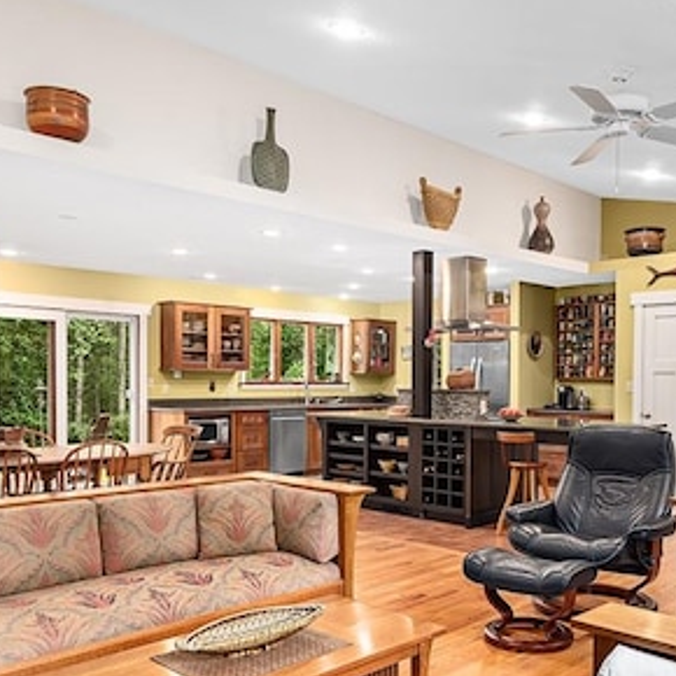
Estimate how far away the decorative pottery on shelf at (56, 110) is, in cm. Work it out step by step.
Opposite edges: (24, 113), (89, 113)
Physical size ≈ 32.0 cm
Apparent size = 89 - 24 = 65 px
Focal length ≈ 820 px
Depth = focal length × physical size / apparent size = 820 × 32.0 / 65 = 403.7 cm
